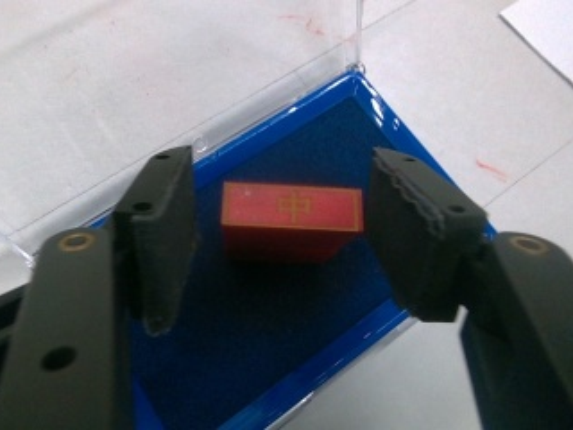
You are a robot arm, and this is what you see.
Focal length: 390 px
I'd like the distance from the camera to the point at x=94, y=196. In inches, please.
roughly 5.6 inches

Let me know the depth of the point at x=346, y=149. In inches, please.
roughly 5.6 inches

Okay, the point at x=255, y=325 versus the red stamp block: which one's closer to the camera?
the red stamp block

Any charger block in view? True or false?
false

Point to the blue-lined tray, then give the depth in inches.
x=305, y=377, 4.6 inches

